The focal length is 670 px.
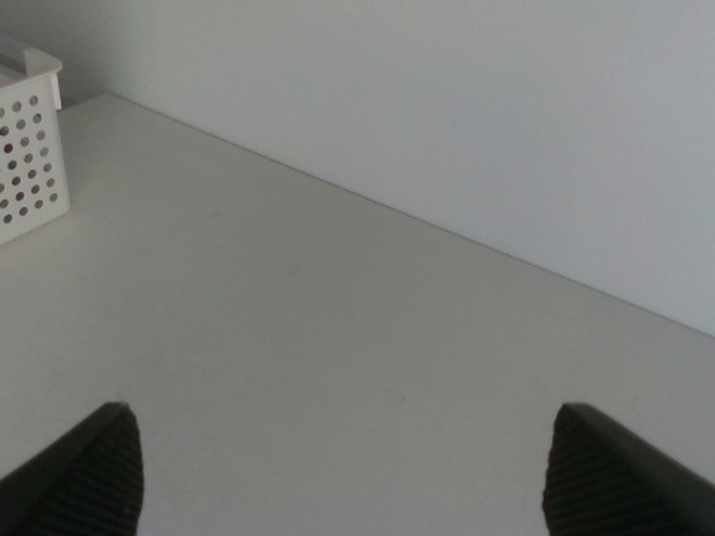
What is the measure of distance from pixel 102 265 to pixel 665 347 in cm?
46.5

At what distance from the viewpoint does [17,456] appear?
16.18 inches

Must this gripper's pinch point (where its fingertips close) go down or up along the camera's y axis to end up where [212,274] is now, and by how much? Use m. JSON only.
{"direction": "up", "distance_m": 0.027}

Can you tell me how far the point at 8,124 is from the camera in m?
0.516

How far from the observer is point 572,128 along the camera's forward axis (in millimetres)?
536

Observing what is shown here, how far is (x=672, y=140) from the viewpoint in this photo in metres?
0.503

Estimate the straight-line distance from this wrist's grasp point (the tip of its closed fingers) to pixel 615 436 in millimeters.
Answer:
44

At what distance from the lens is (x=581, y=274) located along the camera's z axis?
0.600 meters

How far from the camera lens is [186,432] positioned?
439 mm

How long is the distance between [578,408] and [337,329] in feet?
1.376

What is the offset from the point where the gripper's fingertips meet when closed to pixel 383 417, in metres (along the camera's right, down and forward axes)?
(0.020, 0.070, 0.346)

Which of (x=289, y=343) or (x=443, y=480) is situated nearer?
(x=443, y=480)

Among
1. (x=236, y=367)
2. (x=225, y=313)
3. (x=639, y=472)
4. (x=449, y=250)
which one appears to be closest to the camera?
(x=639, y=472)

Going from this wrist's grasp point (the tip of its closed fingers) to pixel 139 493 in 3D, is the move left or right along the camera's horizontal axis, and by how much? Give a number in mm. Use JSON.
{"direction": "left", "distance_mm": 35}

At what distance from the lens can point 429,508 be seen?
1.354 ft

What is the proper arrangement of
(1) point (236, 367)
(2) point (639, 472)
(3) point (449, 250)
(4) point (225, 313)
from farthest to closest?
(3) point (449, 250) > (4) point (225, 313) > (1) point (236, 367) > (2) point (639, 472)

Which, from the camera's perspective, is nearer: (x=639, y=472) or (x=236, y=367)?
(x=639, y=472)

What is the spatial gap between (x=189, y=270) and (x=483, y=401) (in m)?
0.266

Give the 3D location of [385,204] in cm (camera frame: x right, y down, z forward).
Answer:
(2.7, -6.3, 67.7)

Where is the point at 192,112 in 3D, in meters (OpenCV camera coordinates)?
(-0.186, -0.176, 0.751)

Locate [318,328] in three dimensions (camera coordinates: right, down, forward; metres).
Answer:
(-0.031, 0.048, 0.531)

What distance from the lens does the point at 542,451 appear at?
45.6cm

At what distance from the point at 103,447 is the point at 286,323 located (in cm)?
43.4

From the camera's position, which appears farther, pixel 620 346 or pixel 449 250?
pixel 449 250

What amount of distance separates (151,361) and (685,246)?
415mm

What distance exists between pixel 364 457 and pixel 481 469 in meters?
0.075

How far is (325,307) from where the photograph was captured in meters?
0.551
